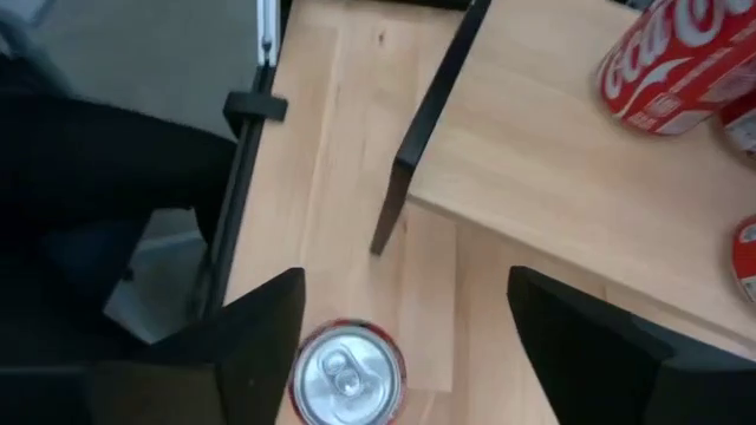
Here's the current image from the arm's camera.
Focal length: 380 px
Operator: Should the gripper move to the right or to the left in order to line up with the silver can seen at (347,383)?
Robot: Left.
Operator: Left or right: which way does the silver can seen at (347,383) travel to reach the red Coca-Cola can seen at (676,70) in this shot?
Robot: Right.
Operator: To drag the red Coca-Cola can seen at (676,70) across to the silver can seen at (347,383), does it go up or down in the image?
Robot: Down.
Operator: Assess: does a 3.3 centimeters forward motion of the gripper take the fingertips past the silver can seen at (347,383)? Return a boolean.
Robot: False
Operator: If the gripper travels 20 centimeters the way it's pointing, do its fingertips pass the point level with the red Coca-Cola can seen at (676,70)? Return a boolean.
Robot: True
